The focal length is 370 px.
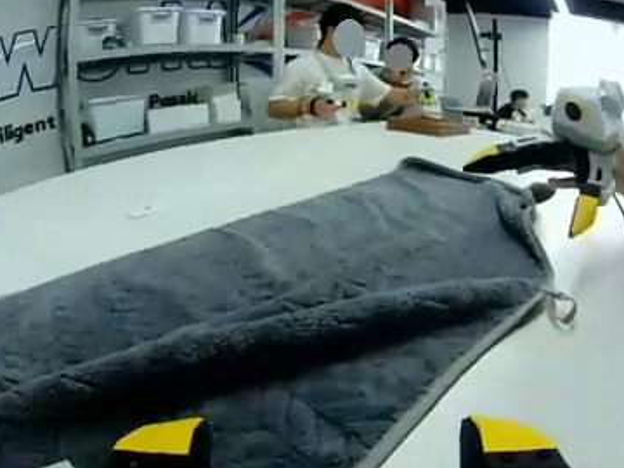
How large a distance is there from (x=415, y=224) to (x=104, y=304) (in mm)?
328

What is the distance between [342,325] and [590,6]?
6664 mm

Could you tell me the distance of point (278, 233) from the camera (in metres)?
0.39

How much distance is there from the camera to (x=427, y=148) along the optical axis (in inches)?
39.99

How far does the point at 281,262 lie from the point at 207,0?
10.249 feet

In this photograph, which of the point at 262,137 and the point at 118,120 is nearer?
the point at 262,137

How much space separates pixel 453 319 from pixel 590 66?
6.46 metres

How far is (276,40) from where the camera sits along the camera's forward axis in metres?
2.44

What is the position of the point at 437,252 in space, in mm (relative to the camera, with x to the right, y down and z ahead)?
(121, 17, 341)

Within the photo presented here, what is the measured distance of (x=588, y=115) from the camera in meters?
0.29

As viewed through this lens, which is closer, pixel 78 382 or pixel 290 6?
pixel 78 382

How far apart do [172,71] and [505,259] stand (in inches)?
114.61

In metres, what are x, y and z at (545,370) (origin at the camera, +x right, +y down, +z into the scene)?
(0.146, 0.083, 0.186)

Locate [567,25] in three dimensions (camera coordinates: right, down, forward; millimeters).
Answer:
(4078, -3548, 4202)

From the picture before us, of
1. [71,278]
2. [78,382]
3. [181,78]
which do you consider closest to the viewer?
[78,382]

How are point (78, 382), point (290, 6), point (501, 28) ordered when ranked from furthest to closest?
point (501, 28) → point (290, 6) → point (78, 382)

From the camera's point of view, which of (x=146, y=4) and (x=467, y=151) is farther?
(x=146, y=4)

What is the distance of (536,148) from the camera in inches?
14.32

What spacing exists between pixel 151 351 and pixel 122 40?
2346mm

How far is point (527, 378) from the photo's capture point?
18.1 centimetres

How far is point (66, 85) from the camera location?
1921 mm

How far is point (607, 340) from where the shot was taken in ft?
0.66

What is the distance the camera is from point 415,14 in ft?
14.82
